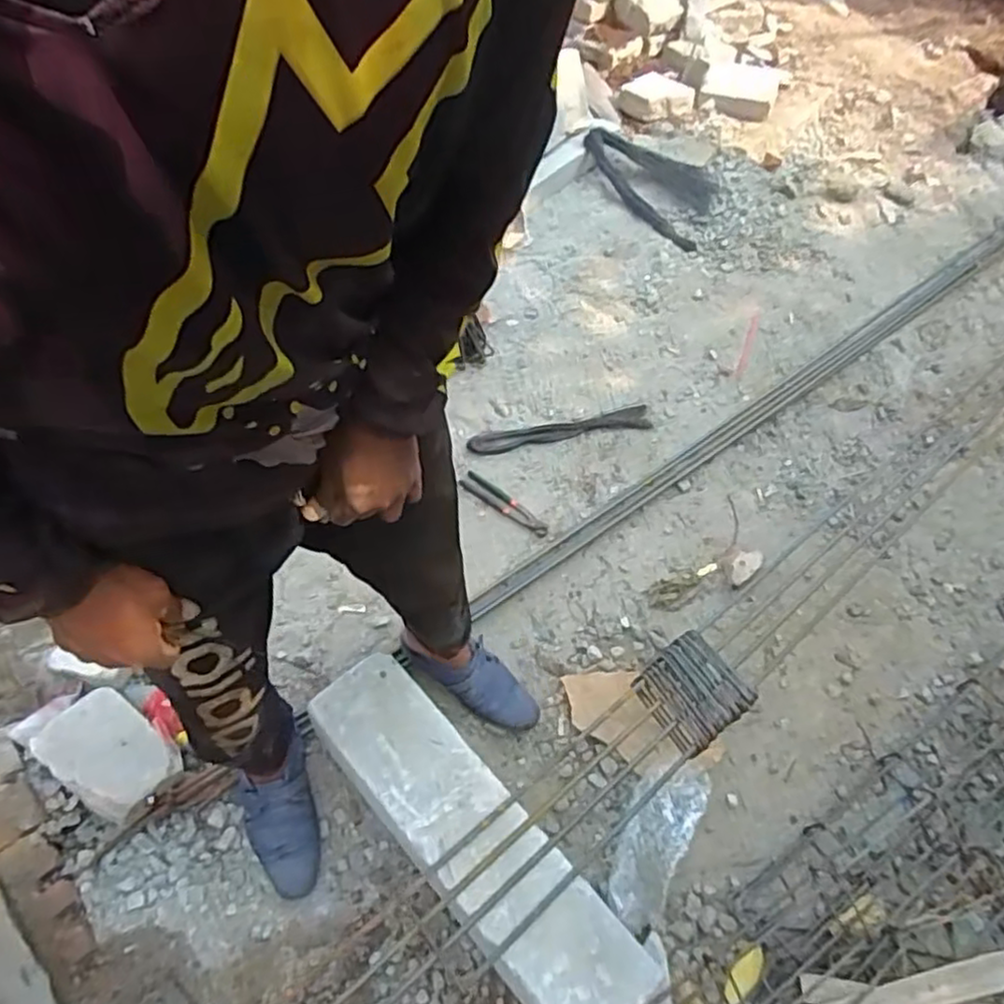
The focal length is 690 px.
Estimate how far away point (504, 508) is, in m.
1.524
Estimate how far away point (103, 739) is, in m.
1.083
